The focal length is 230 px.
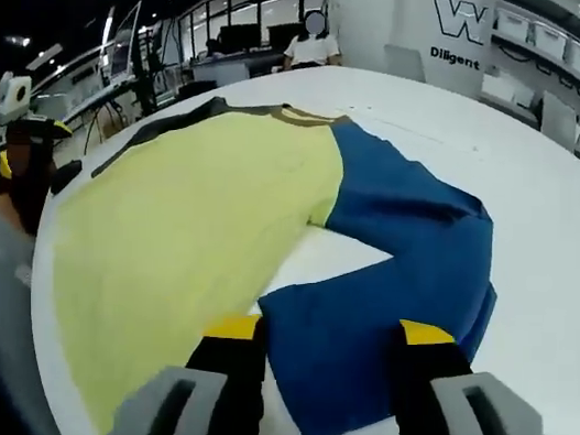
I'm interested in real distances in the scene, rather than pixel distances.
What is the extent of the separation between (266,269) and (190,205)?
4.24 inches

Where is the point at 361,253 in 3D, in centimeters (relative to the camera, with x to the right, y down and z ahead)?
(4.9, 2.5, 15.4)

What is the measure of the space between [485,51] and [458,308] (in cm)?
260.1

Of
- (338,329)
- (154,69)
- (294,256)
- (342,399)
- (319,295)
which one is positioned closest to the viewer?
(342,399)

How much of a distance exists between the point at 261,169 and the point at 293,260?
11.7 cm

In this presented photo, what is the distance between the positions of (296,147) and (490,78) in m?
1.891

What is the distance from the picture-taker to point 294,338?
0.110 metres

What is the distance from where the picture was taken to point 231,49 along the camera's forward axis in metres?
2.230

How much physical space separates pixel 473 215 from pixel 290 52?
2301 mm

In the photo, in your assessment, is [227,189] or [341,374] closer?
[341,374]

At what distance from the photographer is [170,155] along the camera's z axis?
0.939 ft

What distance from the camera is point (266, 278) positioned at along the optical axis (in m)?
0.144

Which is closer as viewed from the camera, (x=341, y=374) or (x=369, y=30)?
(x=341, y=374)

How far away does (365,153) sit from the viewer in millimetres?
245

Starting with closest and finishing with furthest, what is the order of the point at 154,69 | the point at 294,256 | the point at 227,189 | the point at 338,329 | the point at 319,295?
the point at 338,329
the point at 319,295
the point at 294,256
the point at 227,189
the point at 154,69

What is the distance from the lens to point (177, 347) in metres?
0.109

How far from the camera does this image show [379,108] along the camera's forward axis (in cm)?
38.9

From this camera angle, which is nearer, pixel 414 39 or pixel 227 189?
pixel 227 189

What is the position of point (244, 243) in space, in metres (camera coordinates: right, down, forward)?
(-0.033, 0.019, 0.164)

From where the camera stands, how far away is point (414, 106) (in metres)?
0.417

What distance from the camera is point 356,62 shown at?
77.28 inches

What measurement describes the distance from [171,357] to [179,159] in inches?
9.53

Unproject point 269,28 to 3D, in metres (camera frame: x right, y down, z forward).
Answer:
(-0.481, -3.071, 2.861)
